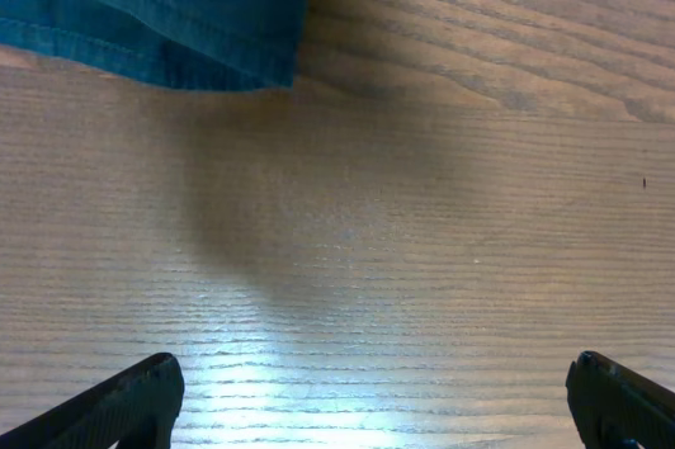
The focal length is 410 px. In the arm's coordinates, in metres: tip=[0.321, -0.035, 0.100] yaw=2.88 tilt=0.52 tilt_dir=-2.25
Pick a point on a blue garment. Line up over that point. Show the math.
Blue garment: at (206, 45)
Going straight down, the gripper lands at: (323, 299)
Offset right in the image ≈ -0.053 m
Offset up in the image ≈ 0.109 m
Image right, in the arm's axes = (cos(yaw), sin(yaw)) = (cos(2.88), sin(2.88)) = (-0.966, 0.259)
Image up, in the arm's axes = (-sin(yaw), cos(yaw)) = (-0.259, -0.966)
Move = offset right * image right + offset up * image up = -0.053 * (-0.966, 0.259) + 0.109 * (-0.259, -0.966) = (0.023, -0.119) m
New position = tip + move = (0.321, -0.035) + (0.023, -0.119) = (0.344, -0.154) m
Distance to move = sqrt(0.023^2 + (-0.119)^2) = 0.121 m
Lined up before the move (within 0.02 m)? 0.121 >= 0.02, so no
